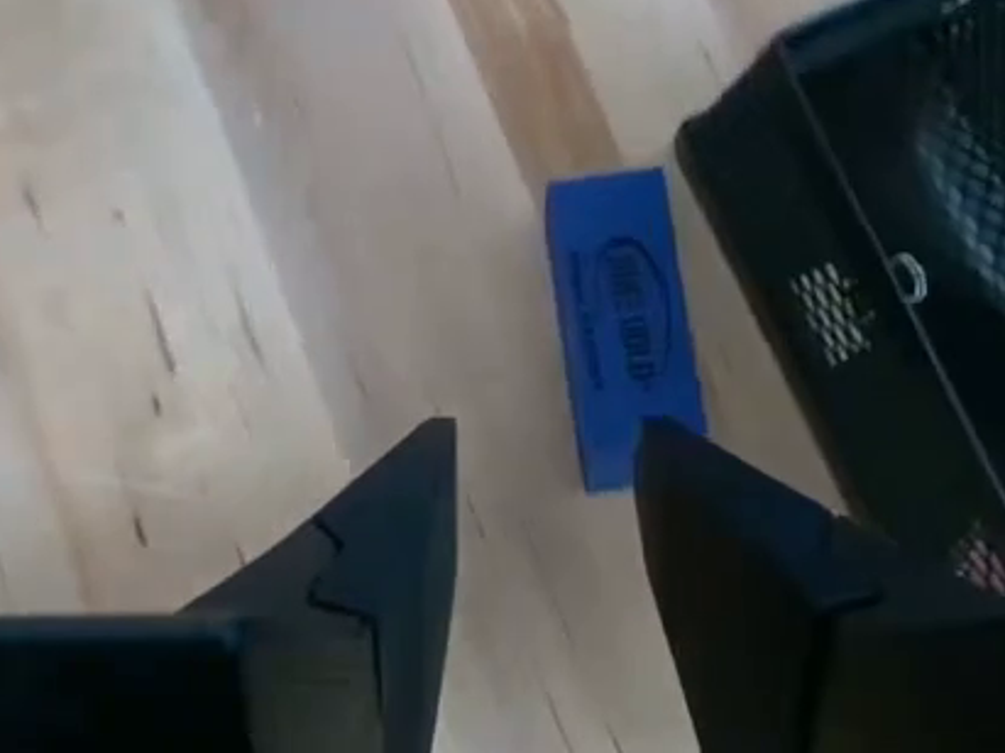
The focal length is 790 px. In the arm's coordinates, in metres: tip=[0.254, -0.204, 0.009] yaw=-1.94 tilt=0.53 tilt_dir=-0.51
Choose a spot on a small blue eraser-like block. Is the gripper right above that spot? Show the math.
Small blue eraser-like block: at (619, 358)
Where the gripper would land: (535, 447)
Gap right in the picture ≈ 0.012 m
Gap up in the picture ≈ 0.013 m
Picture right, in the arm's axes = (cos(yaw), sin(yaw)) = (cos(-1.94), sin(-1.94)) = (-0.361, -0.933)
Picture up, in the arm's axes = (-sin(yaw), cos(yaw)) = (0.933, -0.361)
Move = gap right × picture right + gap up × picture up = 0.012 × (-0.361, -0.933) + 0.013 × (0.933, -0.361) = (0.008, -0.016) m
Goal = tip + move = (0.254, -0.204) + (0.008, -0.016) = (0.262, -0.220) m
Length of the move = √(0.008² + (-0.016)²) = 0.018 m
Lined up (within 0.02 m)? 0.018 < 0.02, so yes
